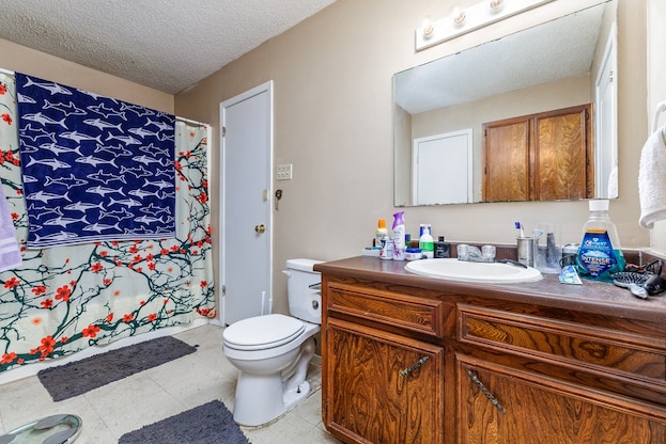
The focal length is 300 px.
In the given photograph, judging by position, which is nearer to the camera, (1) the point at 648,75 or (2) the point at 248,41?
(1) the point at 648,75

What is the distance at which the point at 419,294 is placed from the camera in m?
1.04

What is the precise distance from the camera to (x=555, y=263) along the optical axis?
113cm

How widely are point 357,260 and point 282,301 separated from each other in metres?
0.97

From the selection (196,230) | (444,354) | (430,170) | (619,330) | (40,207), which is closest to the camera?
(619,330)

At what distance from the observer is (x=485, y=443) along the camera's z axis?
92 centimetres

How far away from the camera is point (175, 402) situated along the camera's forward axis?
1.60 meters

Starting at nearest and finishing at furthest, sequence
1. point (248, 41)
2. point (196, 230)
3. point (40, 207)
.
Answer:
point (40, 207) < point (248, 41) < point (196, 230)

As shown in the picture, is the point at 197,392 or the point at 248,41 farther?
the point at 248,41

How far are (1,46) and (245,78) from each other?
1.69 meters

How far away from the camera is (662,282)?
31.8 inches

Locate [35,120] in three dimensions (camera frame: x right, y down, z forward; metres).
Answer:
(-1.83, -0.63, 1.86)

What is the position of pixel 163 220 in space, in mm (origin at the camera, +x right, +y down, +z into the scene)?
(-1377, -14, 2450)

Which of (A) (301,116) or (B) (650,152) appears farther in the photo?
(A) (301,116)

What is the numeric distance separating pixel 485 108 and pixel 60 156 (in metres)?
2.53

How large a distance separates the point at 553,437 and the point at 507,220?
0.80m

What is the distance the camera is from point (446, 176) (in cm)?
149

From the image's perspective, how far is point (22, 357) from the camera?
1844 millimetres

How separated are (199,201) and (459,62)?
2254 millimetres

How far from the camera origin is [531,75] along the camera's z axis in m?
1.30

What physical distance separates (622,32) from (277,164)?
1837 millimetres

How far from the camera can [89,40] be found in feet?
7.14

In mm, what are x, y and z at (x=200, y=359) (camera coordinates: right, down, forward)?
(-917, 947, 2095)
